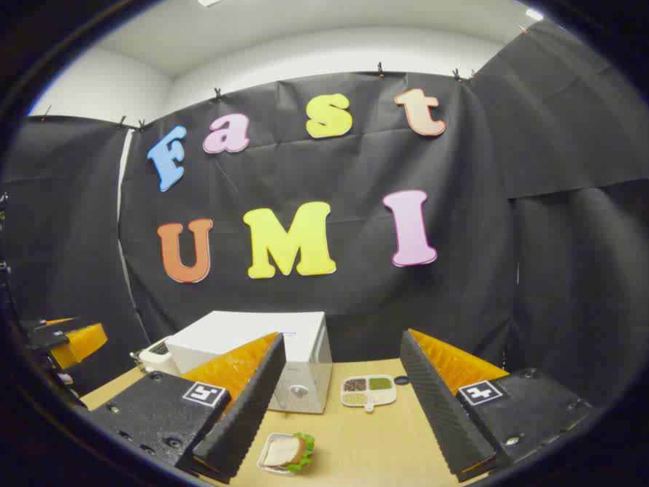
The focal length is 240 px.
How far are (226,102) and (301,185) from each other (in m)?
0.702

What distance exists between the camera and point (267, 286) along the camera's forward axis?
91.2 centimetres

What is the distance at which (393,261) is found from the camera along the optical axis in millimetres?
836

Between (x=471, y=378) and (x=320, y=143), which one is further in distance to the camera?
(x=320, y=143)

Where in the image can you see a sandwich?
[291, 451]

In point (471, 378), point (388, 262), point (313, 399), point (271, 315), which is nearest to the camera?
point (471, 378)

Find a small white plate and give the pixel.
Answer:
(264, 464)

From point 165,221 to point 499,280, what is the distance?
4.979 ft

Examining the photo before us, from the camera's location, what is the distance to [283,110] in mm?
907

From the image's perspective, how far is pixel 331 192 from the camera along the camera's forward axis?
0.902m

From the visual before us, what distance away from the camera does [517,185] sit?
642 millimetres

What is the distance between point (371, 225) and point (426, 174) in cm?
31.6

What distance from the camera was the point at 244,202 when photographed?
3.034 ft

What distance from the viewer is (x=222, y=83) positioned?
37.84 inches

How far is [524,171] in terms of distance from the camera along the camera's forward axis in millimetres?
585

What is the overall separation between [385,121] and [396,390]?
1.119 m

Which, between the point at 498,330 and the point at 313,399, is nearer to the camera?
the point at 313,399

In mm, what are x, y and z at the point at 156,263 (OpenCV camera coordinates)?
(-846, 111, 959)

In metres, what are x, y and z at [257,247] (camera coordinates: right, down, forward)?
(-0.271, 0.020, 0.921)
